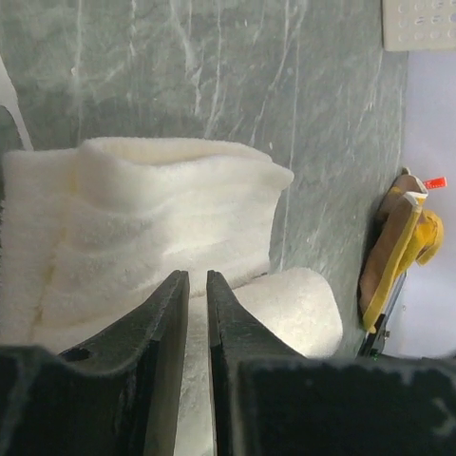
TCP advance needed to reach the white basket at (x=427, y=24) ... 34 centimetres
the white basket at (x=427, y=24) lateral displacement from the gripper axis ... 22 centimetres to the right
